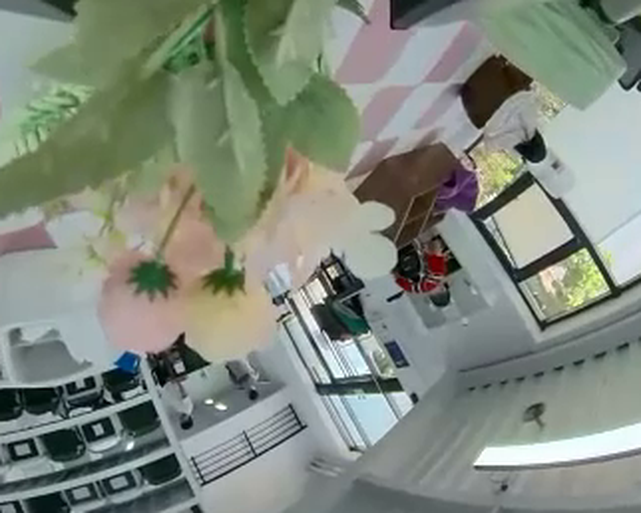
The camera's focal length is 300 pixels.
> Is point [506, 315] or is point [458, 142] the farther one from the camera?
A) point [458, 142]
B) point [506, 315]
B) point [506, 315]
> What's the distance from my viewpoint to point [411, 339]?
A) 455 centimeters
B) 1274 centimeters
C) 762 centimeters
A) 455 centimeters
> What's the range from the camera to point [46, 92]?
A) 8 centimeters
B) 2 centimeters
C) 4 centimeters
A) 8 centimeters
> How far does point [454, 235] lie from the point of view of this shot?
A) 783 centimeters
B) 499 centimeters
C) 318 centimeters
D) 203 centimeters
C) 318 centimeters
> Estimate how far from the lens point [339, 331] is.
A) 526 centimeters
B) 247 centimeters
A) 526 centimeters
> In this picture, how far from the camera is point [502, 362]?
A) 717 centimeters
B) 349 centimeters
B) 349 centimeters
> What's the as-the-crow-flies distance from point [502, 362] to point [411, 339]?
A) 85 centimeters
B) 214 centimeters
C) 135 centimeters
C) 135 centimeters
